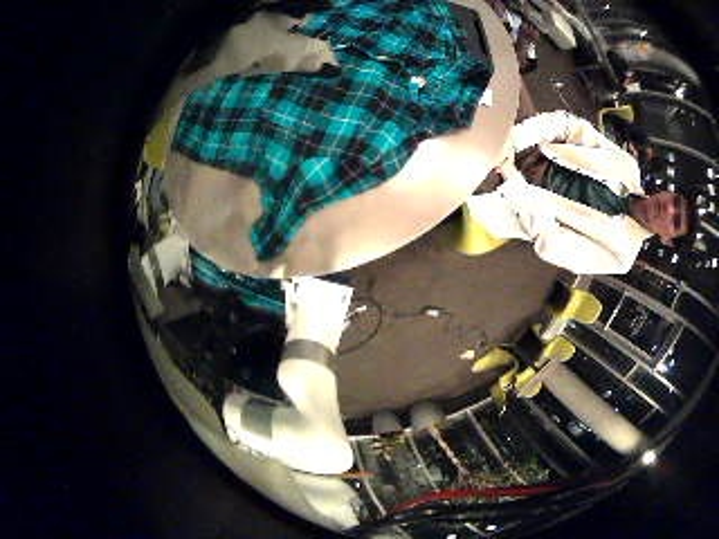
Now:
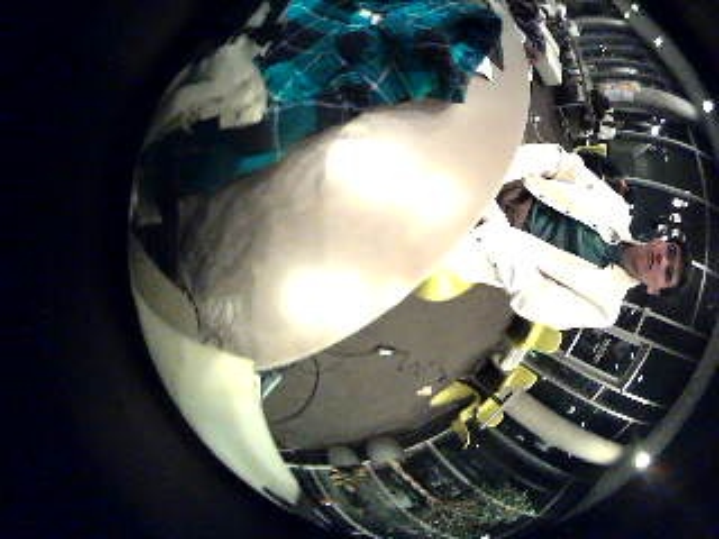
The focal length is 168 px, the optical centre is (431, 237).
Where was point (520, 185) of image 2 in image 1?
[536, 150]
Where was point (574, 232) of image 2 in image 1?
[586, 187]
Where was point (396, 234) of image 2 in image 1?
[442, 181]
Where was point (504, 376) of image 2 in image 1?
[543, 345]
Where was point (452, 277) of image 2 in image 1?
[483, 230]
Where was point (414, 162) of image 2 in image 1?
[447, 145]
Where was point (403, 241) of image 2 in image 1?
[446, 184]
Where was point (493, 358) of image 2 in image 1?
[533, 327]
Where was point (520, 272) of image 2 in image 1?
[538, 220]
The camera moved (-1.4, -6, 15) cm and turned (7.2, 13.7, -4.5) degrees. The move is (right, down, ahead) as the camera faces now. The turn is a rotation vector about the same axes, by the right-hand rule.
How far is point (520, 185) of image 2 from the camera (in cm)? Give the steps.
Same point in image 1: (536, 150)
Lens distortion: too large to triangulate
Depth ≈ 53.1 cm
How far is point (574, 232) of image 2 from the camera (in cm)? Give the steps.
Same point in image 1: (586, 187)
Lens distortion: too large to triangulate
Depth ≈ 42.9 cm
